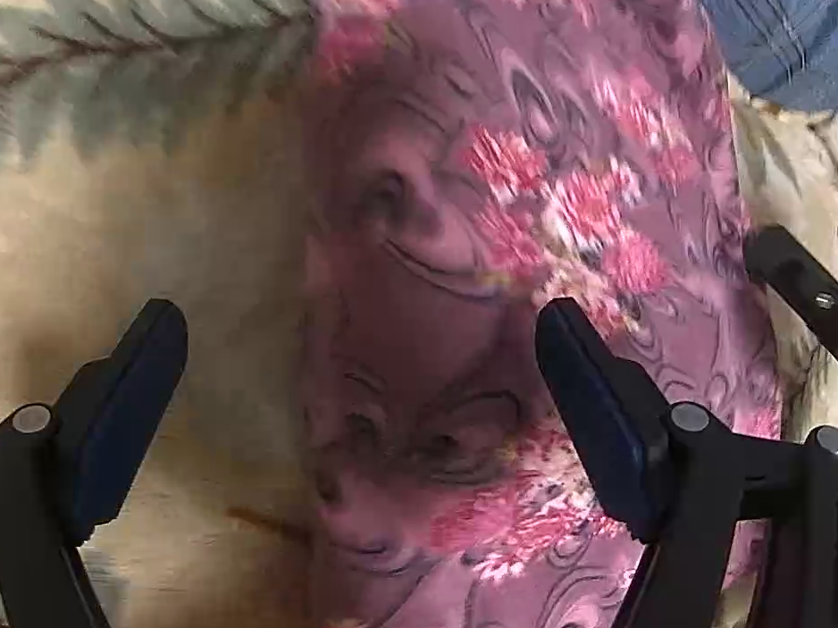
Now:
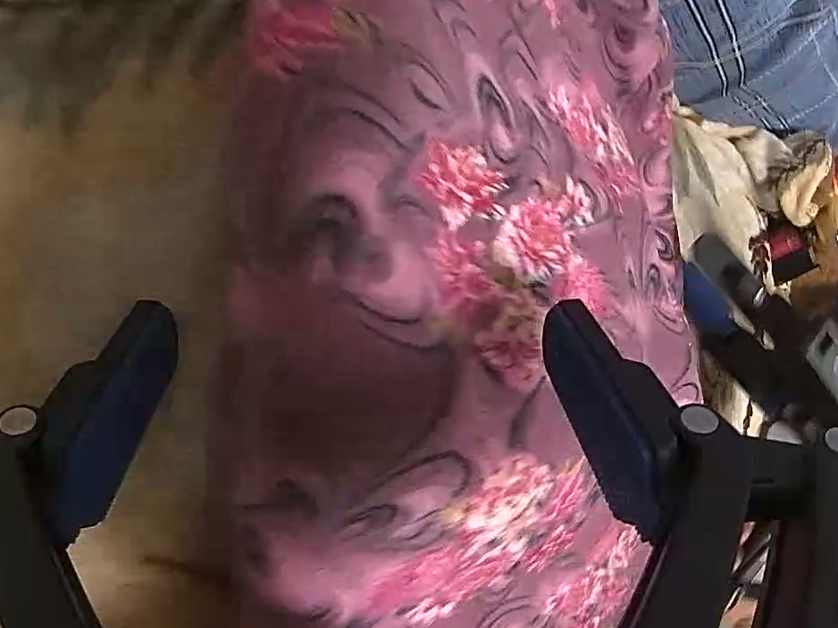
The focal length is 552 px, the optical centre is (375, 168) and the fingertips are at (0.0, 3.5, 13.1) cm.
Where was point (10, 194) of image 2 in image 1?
[125, 198]
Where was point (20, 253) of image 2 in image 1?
[136, 243]
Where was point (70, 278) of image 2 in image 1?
[180, 260]
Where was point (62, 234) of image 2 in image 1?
[171, 228]
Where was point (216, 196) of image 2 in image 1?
[300, 190]
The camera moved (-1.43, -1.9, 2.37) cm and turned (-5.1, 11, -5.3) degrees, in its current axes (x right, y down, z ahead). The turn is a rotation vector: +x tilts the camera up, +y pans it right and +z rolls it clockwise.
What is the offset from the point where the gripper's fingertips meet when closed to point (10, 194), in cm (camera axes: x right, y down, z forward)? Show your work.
In image 1: (125, 198)
Lens distortion: large, but it has little effect on this depth
With the camera's turn undone = (125, 198) rotated by (5.1, -11, 5.3) degrees = (-17, 118)
Shift in y = 118 - 194 = -76 px
Pixels from centre = 118 - 168 = -50 px
Depth = (focal length * move down - pixels from centre * move ahead) / shift = (552 * (-1.9) - (-50) * 2.37) / (-76) = (-1048.8 - (-118.5)) / (-76) = -930.3 / (-76) = 12.2 cm
Right of the camera: about -9.6 cm
Down from the camera: about 0.7 cm
Offset = (right, down, depth) - fingertips = (-9.6, 0.7, 12.2) - (0.0, 3.5, 13.1) = (-9.6, -2.8, -0.9) cm
Would the fingertips close on that exact spot? no
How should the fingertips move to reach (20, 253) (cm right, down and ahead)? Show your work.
In image 1: (136, 243)
Lens distortion: too large to triangulate
Estimated depth: about 11.3 cm
Right of the camera: about -8.7 cm
Down from the camera: about 2.1 cm
Offset = (right, down, depth) - fingertips = (-8.7, 2.1, 11.3) - (0.0, 3.5, 13.1) = (-8.7, -1.4, -1.8) cm
Would the fingertips close on that exact spot? no
